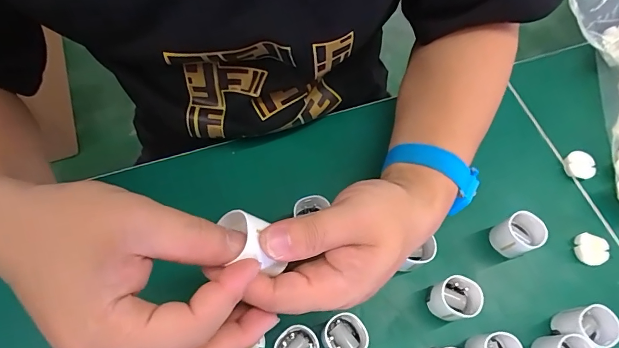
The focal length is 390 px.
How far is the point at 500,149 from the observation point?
0.385m

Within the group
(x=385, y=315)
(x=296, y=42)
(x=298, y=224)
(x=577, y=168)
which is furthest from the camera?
(x=577, y=168)

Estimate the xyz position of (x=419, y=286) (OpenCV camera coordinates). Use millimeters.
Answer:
(92, 94, 326)

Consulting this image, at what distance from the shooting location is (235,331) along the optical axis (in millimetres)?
199

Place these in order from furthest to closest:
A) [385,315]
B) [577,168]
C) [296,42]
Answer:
[577,168] > [385,315] > [296,42]

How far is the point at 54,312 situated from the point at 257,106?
0.216m

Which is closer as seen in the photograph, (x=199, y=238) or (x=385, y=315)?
(x=199, y=238)

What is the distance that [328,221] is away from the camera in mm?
214

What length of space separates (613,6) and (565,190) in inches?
8.01

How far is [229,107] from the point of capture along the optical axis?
345 mm

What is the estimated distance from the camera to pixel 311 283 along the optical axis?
0.212m

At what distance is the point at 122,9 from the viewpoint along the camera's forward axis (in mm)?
288

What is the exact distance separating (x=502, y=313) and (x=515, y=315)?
0.035ft

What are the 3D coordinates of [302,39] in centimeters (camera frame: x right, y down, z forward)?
(-0.5, -9.4, 27.2)

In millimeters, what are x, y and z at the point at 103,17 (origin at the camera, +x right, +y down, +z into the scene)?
(-153, -116, 290)

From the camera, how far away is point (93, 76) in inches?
51.33

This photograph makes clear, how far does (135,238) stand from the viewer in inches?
6.91

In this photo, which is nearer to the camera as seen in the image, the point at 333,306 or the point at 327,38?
the point at 333,306

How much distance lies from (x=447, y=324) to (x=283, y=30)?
10.15 inches

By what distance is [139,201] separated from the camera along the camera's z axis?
7.24 inches

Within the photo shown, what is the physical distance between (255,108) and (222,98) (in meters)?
0.035

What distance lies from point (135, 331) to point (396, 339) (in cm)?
21.4

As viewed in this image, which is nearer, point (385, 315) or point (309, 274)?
point (309, 274)
